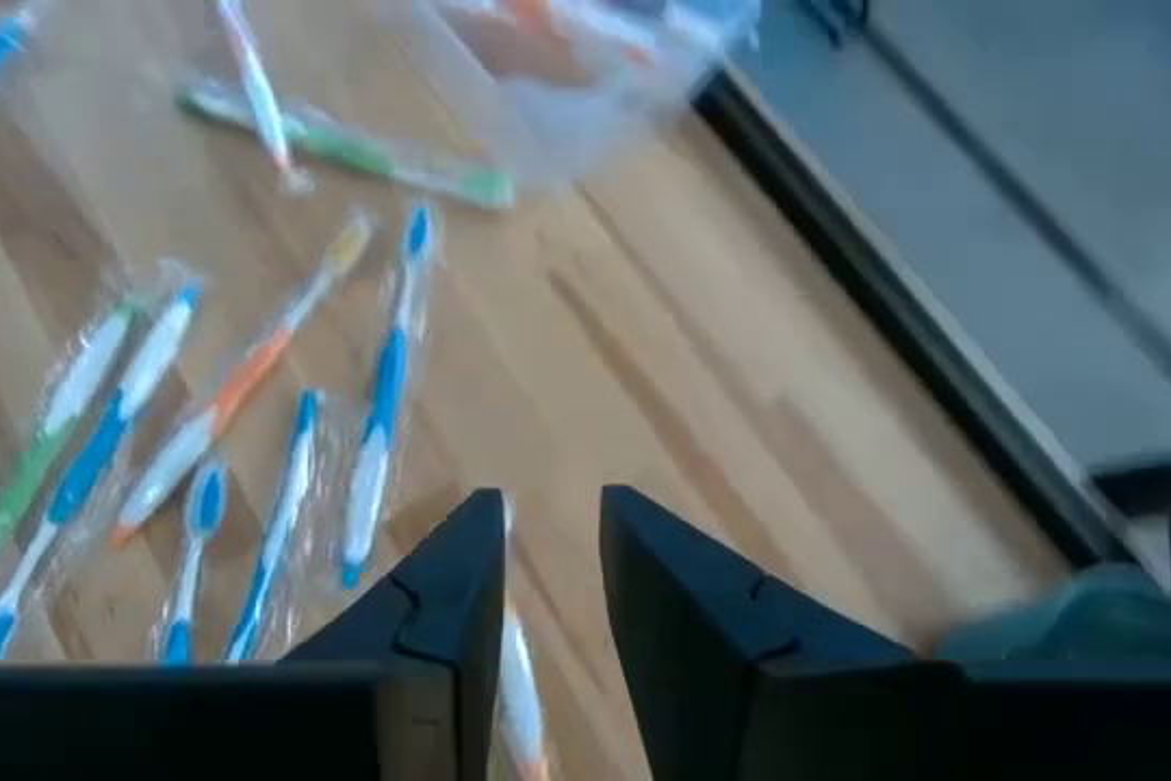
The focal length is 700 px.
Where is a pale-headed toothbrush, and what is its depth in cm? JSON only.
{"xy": [189, 443], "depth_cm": 29.9}
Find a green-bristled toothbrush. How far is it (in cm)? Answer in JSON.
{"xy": [343, 144], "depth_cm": 36.3}
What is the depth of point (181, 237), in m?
0.335
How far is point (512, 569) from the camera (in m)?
0.299
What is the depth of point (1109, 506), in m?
0.334
